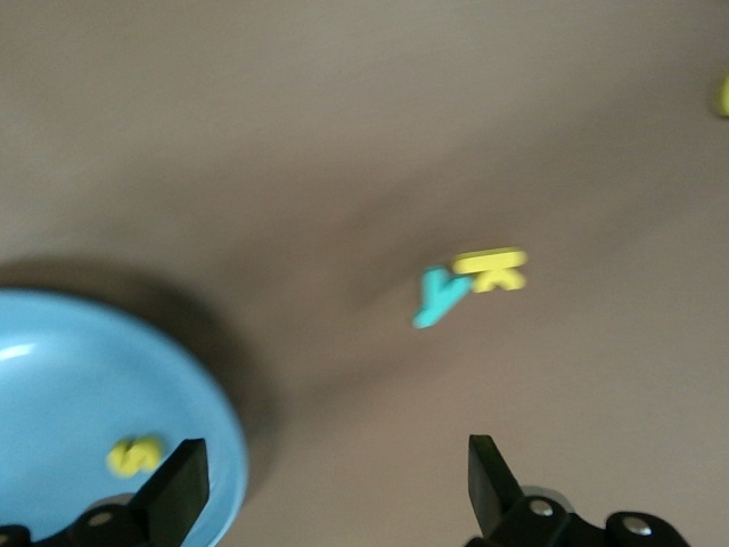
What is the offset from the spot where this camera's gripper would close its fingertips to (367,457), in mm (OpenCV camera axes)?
(10, 49, 109)

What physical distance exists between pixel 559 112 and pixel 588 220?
2.32 inches

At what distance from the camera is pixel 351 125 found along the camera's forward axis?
0.199 m

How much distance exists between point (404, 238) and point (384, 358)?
0.230 ft

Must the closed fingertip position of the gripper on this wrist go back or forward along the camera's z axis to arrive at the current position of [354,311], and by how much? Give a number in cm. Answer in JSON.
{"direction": "forward", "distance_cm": 7.0}

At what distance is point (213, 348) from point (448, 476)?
0.566 ft

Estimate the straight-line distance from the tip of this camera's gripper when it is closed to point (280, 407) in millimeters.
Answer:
96

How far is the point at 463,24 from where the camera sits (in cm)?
18.9

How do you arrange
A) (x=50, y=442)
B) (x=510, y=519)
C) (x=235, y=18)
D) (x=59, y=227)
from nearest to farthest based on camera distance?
1. (x=510, y=519)
2. (x=235, y=18)
3. (x=59, y=227)
4. (x=50, y=442)

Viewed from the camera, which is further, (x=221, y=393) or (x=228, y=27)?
(x=221, y=393)

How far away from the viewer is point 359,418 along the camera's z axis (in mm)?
261

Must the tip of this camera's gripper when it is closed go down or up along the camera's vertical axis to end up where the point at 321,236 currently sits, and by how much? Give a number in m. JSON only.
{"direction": "up", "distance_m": 0.083}

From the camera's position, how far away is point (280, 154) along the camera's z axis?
0.200 metres

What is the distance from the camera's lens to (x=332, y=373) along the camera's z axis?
0.247 metres

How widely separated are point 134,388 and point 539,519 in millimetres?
206

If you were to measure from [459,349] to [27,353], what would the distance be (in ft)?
0.729

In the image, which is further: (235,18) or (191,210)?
(191,210)

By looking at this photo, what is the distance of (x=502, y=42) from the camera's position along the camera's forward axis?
0.194m

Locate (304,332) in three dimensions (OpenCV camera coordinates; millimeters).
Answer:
(-34, 29, 235)

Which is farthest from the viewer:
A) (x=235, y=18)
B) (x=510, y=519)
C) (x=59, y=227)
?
(x=59, y=227)

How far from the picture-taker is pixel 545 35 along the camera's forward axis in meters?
0.195

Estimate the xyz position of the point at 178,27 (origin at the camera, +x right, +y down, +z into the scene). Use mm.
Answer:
(-77, -101, 177)

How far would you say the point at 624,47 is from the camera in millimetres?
201

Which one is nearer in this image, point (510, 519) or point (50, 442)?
point (510, 519)

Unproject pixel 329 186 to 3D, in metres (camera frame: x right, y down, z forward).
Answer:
(-0.018, -0.043, 0.208)

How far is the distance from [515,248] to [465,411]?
105 mm

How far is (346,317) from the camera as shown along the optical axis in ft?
0.772
